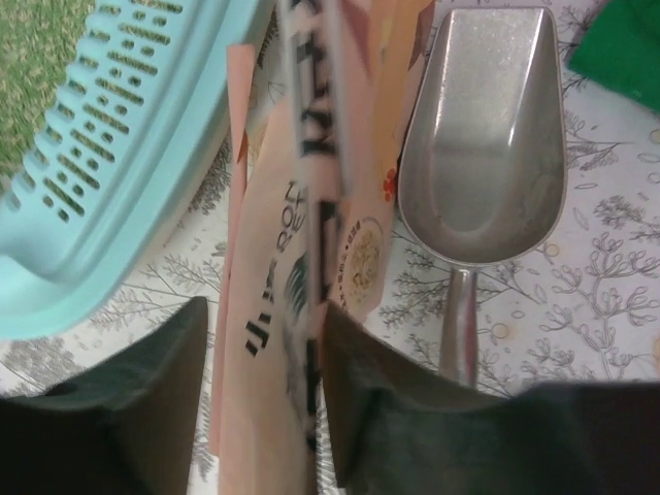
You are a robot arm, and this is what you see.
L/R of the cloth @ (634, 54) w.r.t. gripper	right
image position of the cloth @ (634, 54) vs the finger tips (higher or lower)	higher
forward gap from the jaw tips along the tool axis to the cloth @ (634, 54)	14.7 centimetres
